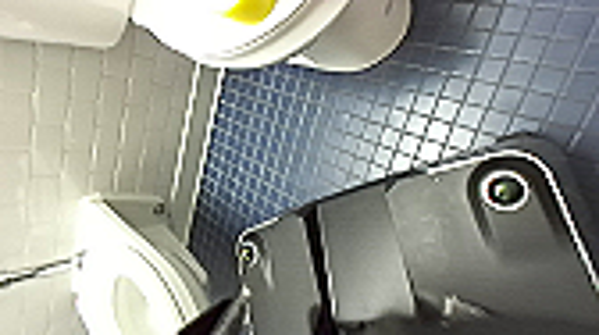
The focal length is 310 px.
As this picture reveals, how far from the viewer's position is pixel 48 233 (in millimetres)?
963

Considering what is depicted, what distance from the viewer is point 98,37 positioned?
2.444ft

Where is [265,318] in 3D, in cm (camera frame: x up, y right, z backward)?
(-34.6, -5.9, -72.3)

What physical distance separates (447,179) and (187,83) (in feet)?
3.158

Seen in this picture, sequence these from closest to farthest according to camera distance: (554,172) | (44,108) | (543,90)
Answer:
(554,172) < (543,90) < (44,108)

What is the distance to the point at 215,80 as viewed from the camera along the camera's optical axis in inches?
48.03

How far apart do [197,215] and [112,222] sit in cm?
46.7

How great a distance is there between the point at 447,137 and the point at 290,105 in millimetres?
487

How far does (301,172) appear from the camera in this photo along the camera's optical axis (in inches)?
39.21

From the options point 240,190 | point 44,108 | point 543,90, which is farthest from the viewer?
point 240,190

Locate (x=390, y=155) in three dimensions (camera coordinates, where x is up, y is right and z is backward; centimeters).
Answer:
(4.0, 25.7, -80.4)

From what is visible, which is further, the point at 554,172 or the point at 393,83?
the point at 393,83

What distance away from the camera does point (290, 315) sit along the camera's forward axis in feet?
2.211

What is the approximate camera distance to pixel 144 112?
1.047m

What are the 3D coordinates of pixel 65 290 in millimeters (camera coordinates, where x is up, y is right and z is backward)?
(-416, -779, -1069)

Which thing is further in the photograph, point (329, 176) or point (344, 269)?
point (329, 176)

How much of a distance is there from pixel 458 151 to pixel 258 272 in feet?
1.764

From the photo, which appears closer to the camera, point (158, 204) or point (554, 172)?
point (554, 172)

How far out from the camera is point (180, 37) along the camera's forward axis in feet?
1.925

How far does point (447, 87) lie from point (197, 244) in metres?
1.144

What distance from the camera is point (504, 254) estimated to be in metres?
0.425

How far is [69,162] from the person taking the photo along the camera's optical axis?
93.3 centimetres

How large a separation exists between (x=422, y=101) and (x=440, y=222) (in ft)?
1.238
